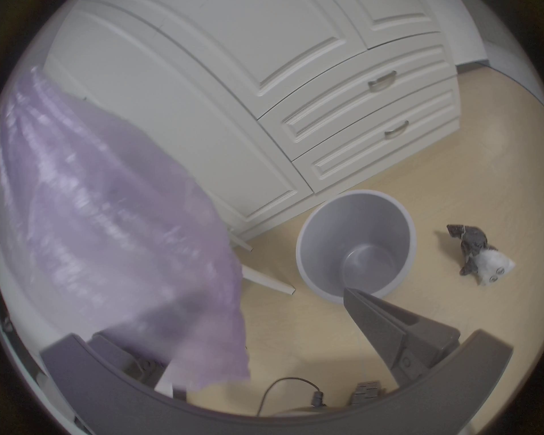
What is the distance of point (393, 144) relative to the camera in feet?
1.386

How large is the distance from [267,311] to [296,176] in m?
0.547

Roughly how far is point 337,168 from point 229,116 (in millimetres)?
418

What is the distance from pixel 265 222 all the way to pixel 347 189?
422 millimetres

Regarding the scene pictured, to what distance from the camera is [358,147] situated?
1.477 ft

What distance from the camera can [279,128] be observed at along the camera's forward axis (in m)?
0.418

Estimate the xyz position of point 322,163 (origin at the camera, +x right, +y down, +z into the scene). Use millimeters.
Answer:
(185, -197, 506)

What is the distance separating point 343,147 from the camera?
0.459 metres

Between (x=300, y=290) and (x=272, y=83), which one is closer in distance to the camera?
(x=272, y=83)

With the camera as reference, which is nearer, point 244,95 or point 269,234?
point 244,95

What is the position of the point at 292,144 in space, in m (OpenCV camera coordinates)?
(0.068, -0.240, 0.456)

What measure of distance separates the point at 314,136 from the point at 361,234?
1.104ft

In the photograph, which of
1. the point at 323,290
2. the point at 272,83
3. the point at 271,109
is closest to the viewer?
the point at 323,290

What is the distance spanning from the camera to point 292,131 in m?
0.424

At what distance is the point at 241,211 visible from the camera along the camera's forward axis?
2.268 feet

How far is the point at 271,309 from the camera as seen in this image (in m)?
0.527

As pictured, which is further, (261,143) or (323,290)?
(261,143)

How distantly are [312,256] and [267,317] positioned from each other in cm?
37.3

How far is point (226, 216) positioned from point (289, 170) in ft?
1.256

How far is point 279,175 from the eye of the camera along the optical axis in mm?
548

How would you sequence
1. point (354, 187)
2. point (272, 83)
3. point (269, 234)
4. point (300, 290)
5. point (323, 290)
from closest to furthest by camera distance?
point (323, 290)
point (272, 83)
point (300, 290)
point (354, 187)
point (269, 234)

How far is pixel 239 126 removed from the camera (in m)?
0.411

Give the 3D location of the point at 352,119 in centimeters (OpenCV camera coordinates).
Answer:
(25.5, -31.1, 37.9)
